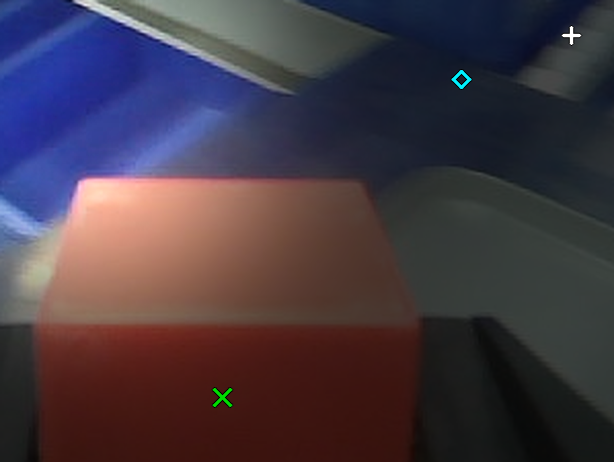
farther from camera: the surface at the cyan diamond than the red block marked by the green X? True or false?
True
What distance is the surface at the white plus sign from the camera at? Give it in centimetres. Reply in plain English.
From the look of it, the surface at the white plus sign is 78.5 centimetres from the camera.
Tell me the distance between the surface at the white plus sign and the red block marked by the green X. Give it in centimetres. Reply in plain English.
The real-world distance between the surface at the white plus sign and the red block marked by the green X is approximately 74.6 centimetres.
